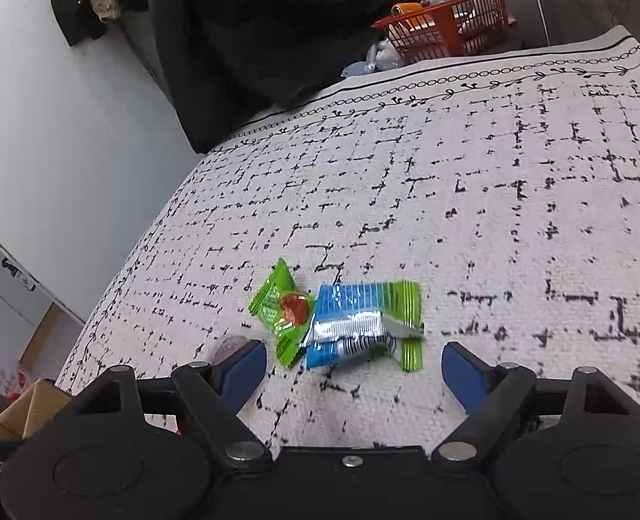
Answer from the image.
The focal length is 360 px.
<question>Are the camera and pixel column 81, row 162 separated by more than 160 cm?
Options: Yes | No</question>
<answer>No</answer>
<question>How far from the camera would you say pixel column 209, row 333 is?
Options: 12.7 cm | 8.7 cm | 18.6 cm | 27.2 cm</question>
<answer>27.2 cm</answer>
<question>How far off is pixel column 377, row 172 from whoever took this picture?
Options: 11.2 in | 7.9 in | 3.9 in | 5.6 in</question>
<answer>11.2 in</answer>
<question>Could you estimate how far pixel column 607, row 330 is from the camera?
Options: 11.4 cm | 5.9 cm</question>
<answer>11.4 cm</answer>
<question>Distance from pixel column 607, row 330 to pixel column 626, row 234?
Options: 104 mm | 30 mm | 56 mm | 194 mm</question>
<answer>56 mm</answer>
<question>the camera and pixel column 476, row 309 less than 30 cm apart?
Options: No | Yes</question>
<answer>Yes</answer>
